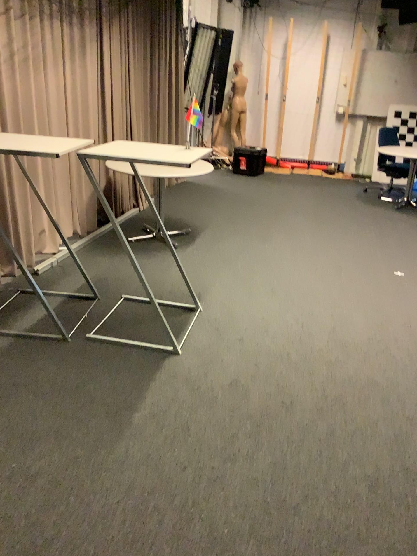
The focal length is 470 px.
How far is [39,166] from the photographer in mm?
3710

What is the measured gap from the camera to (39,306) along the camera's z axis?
3.03 metres

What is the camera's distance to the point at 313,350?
9.32ft

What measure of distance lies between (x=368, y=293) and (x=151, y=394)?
2088 mm

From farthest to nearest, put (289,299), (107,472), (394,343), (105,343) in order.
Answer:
(289,299), (394,343), (105,343), (107,472)

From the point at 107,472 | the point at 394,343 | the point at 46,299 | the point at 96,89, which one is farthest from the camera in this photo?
the point at 96,89

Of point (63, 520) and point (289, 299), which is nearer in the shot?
point (63, 520)

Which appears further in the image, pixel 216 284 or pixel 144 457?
pixel 216 284

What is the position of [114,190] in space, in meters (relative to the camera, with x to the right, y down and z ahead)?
(-0.95, -0.88, 4.69)

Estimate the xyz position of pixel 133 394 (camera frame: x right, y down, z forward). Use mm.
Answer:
(-377, 585, 2353)

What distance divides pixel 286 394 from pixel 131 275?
1744mm

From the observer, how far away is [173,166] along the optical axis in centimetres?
396

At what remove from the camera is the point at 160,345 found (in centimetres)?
276

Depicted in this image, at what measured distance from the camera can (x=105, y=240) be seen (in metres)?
4.34

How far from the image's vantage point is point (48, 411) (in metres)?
2.19

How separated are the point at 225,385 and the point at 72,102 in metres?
2.80

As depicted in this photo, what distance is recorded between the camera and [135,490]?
1805 mm

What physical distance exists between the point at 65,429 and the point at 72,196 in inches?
99.9

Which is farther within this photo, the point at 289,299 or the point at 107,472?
the point at 289,299

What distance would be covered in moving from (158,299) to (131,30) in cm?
303

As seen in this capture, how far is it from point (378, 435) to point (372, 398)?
0.28 meters

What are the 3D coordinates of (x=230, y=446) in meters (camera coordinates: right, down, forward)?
(0.09, 0.74, 2.06)

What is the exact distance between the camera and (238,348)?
2.81 m
